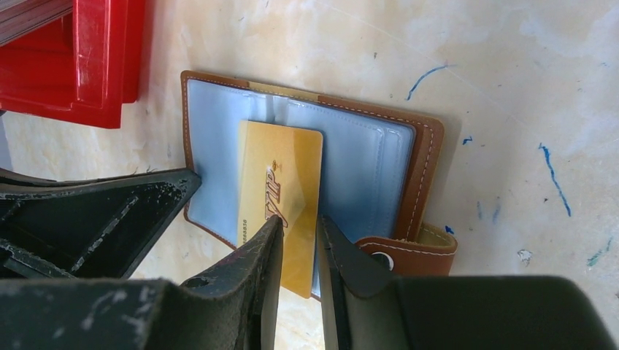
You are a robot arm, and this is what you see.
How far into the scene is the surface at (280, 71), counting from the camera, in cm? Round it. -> Somewhere near 16 cm.
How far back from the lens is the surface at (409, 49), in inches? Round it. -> 5 in.
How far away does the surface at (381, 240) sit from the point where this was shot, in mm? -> 116 mm.
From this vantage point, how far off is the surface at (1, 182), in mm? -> Roughly 165 mm.
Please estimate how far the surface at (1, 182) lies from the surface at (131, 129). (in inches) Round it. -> roughly 4 in
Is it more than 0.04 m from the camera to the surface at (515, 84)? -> yes
